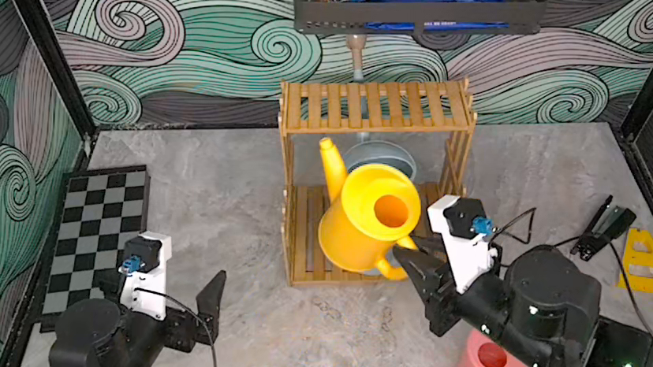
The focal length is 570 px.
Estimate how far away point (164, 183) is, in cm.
114.2
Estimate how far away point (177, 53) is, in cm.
114.0
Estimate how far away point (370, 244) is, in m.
0.627
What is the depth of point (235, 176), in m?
1.159
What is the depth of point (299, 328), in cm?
93.5
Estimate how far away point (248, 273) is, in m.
1.010
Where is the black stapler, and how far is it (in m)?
(614, 220), 1.050 m
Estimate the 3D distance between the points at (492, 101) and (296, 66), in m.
0.425
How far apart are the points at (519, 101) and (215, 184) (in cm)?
66.4
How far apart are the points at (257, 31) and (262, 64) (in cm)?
7.6
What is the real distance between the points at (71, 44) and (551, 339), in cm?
102.4
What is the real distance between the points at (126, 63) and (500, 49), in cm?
74.9
